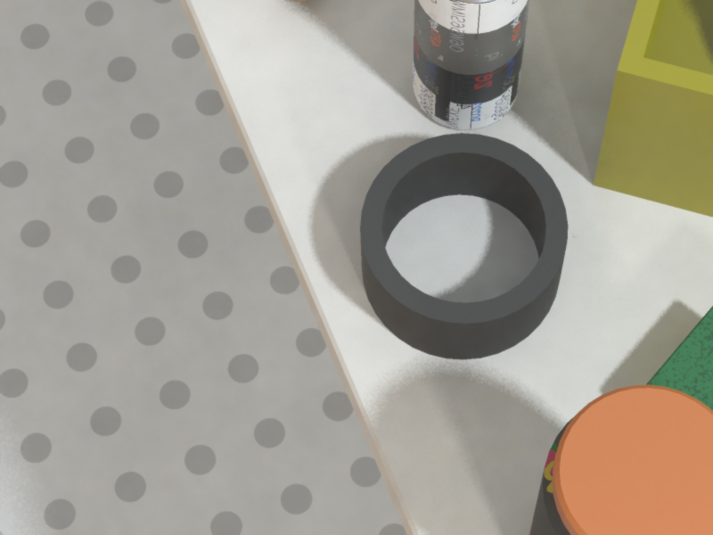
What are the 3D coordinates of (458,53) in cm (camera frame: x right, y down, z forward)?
(4.7, -9.9, 96.0)

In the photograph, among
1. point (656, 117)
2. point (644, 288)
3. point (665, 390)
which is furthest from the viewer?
point (644, 288)

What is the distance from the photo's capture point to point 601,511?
804 millimetres

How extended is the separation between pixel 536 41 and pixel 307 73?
0.117 metres

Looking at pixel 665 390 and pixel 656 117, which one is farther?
pixel 656 117

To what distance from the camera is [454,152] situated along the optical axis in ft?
3.212

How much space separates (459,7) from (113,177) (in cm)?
84.8

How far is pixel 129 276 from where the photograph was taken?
5.570 feet

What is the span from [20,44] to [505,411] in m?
0.916

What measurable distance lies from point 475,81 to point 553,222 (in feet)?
0.256

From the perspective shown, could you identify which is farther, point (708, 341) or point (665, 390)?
point (708, 341)

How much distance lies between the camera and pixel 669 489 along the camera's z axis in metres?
0.807

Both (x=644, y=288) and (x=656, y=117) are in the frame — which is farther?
(x=644, y=288)

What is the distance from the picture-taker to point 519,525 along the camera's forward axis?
3.146ft

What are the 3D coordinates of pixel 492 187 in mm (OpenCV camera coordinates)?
(66, -39, 1008)

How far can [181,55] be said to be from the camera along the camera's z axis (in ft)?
5.824

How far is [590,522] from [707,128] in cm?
22.0

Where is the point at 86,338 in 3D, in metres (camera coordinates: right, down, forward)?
(-0.217, 0.057, 1.678)

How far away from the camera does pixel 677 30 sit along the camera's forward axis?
3.455 ft

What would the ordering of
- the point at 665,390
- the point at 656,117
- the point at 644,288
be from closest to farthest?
the point at 665,390 < the point at 656,117 < the point at 644,288

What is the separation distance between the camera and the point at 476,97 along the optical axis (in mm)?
1000

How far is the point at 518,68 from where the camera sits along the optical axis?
1.003 metres

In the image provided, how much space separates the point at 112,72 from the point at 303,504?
1.360 ft
